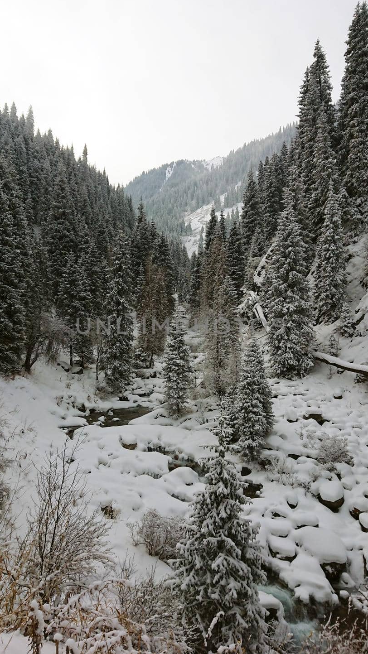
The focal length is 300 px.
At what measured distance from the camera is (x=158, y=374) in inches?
1262

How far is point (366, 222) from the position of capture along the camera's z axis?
24.0 metres

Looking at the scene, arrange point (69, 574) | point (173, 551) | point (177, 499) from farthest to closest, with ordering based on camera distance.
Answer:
point (177, 499) → point (173, 551) → point (69, 574)

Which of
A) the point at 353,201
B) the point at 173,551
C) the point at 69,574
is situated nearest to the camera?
the point at 69,574

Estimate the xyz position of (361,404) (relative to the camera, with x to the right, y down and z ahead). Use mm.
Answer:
(9672, 4195, 16702)

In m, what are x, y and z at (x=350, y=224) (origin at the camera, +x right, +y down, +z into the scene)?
(13.76, -8.53, 25.26)

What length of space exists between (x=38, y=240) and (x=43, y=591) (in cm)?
4835

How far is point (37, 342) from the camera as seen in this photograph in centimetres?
2441

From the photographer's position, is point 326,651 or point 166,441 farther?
point 166,441

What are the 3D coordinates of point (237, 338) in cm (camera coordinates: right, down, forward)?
(415, 89, 2379)

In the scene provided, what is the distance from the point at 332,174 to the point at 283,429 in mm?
21032

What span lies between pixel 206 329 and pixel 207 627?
20153 millimetres

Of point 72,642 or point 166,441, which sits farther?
point 166,441

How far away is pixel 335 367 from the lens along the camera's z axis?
19.7m

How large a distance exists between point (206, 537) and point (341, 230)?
2236 cm

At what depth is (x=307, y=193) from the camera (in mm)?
29568

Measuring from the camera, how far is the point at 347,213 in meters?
24.2

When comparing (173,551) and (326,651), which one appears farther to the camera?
(173,551)

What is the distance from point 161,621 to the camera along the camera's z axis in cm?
514

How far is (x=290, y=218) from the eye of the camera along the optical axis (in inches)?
875

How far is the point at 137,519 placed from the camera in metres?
11.0

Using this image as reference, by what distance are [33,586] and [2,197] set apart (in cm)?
2659

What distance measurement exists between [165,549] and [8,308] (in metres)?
18.8
